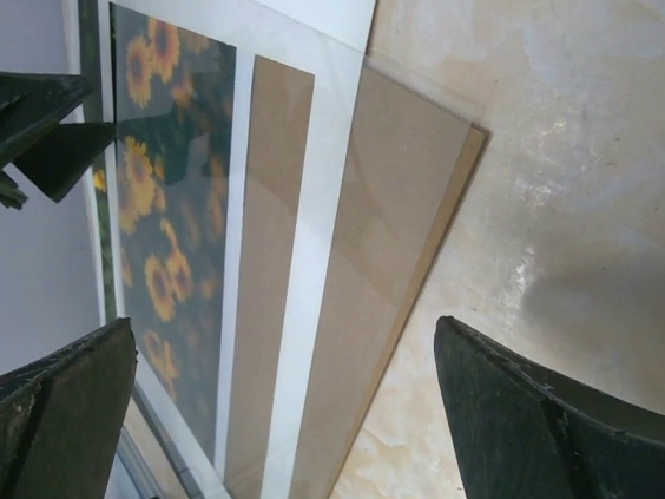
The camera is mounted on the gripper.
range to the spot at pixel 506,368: 10.4 cm
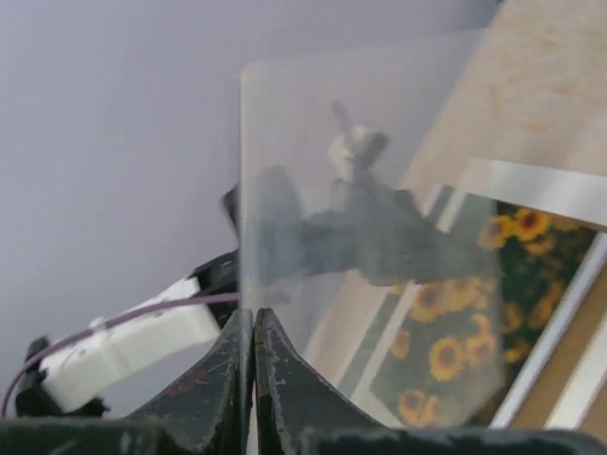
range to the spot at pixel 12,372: 82.4 cm
